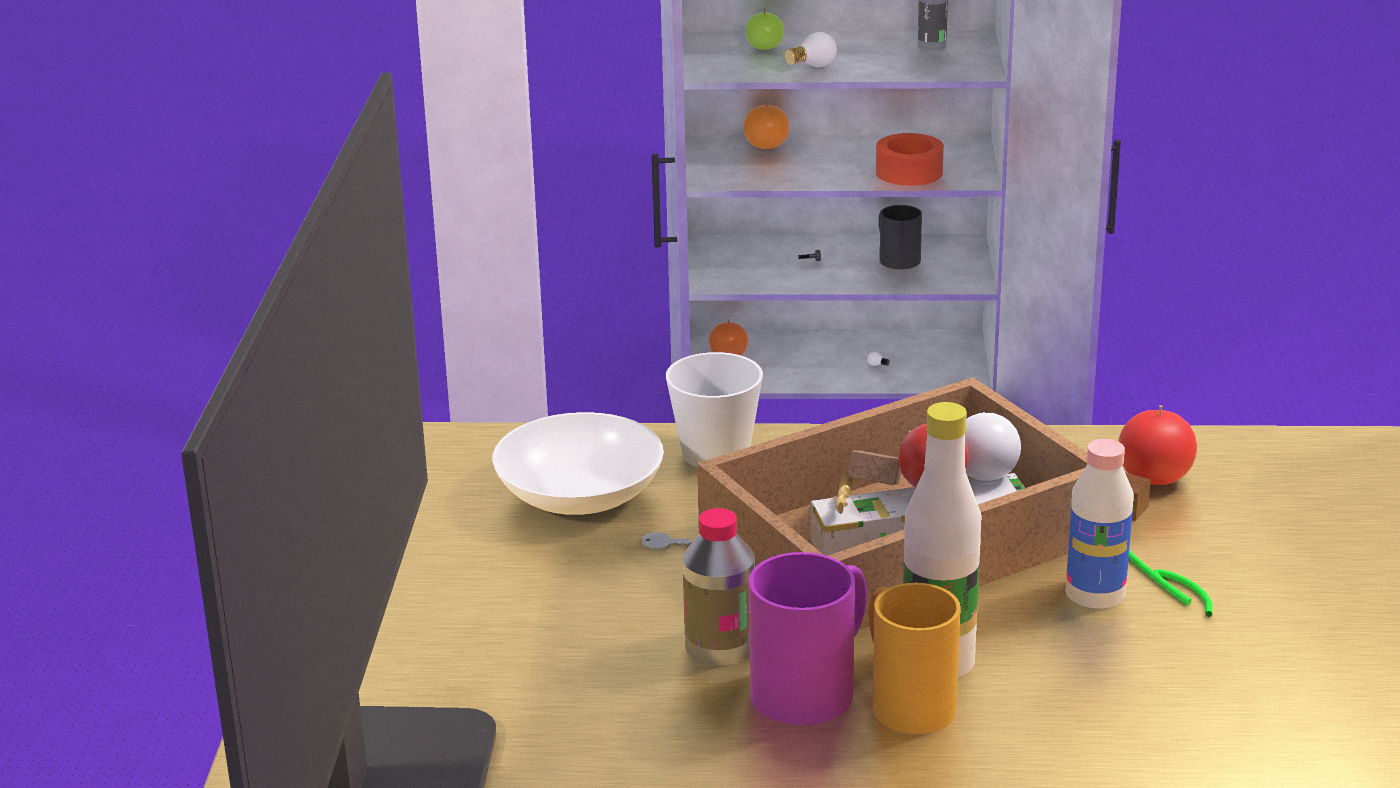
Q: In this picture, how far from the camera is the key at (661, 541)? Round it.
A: I'd say 7ft.
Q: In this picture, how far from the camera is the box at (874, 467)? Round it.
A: I'd say 7ft.
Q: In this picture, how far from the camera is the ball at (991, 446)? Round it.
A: I'd say 7ft.
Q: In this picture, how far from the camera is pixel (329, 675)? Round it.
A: I'd say 5ft.
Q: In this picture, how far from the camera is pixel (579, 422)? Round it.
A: I'd say 7ft.
